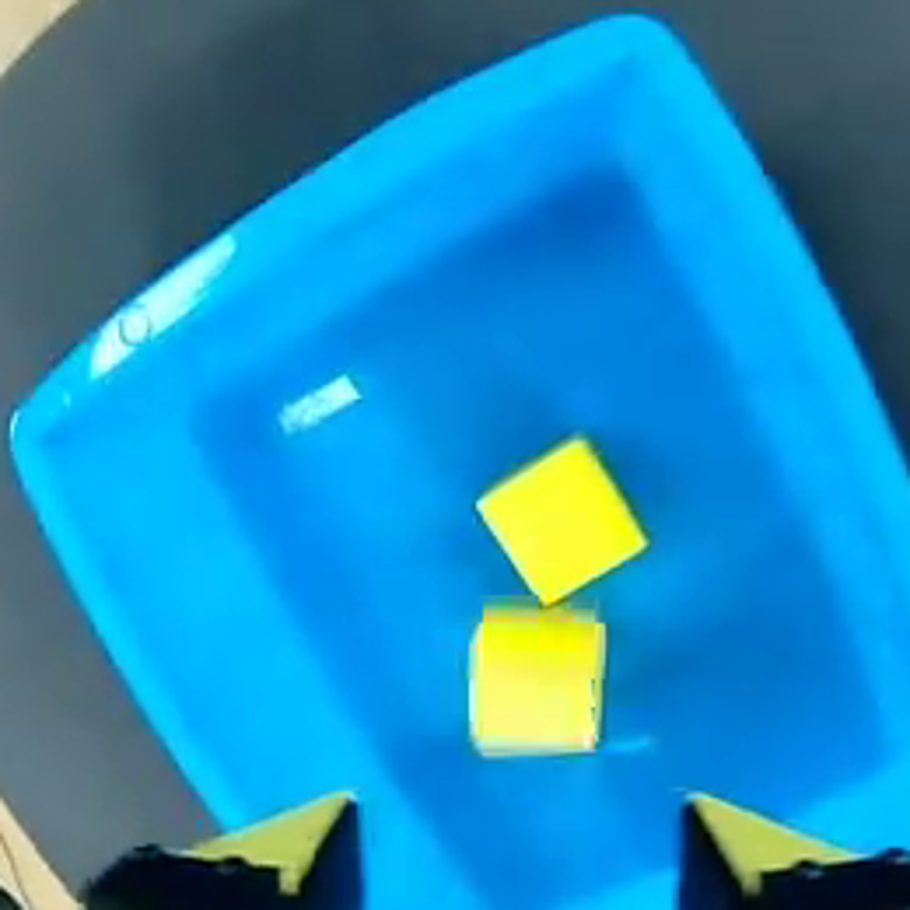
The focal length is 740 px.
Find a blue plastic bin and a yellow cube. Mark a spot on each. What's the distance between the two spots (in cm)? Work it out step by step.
Blue plastic bin: pixel (547, 257), depth ≈ 19.2 cm
Yellow cube: pixel (558, 512), depth ≈ 19.3 cm
Gap across the image ≈ 7.0 cm
Depth gap = 19.3 − 19.2 = 0.1 cm
Total distance = √(gap across the image² + depth gap²) = √(7.0² + 0.1²) = 7.0 cm
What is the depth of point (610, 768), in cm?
22.2
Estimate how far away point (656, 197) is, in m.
0.174
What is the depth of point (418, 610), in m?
0.216
